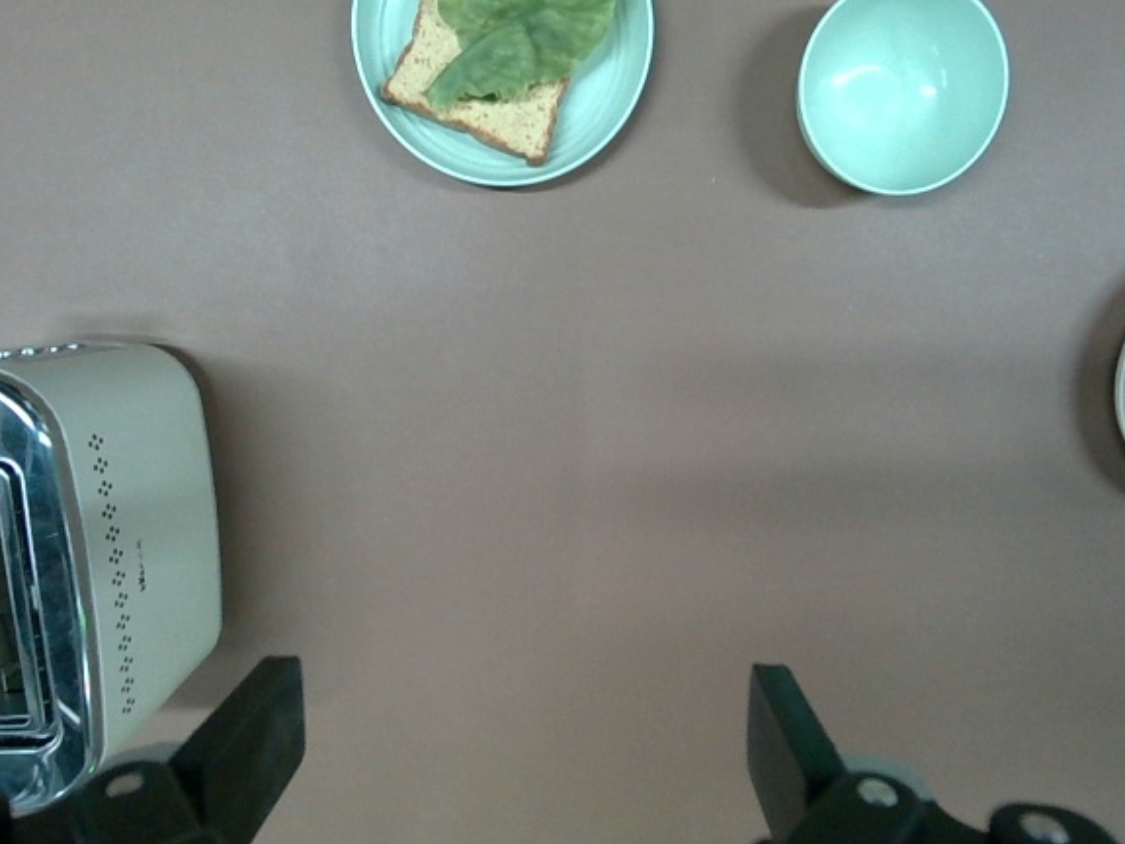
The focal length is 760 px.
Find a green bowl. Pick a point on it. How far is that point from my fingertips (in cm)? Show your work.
Where the fingertips would meet: at (527, 705), depth: about 16.4 cm
Green bowl: at (905, 77), depth: about 51.4 cm
Forward = object depth - fingertip depth = 51.4 - 16.4 = 35.0 cm
Right of the fingertips: about 23.7 cm
Down from the fingertips: about -29.6 cm
Total distance = sqrt(forward^2 + right^2 + down^2) = sqrt(35.0^2 + 23.7^2 + (-29.6)^2) = 51.6 cm
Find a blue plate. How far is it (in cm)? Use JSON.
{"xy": [604, 88], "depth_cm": 51.2}
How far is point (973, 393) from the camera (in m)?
0.562
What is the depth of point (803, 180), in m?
0.534
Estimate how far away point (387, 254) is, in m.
0.536
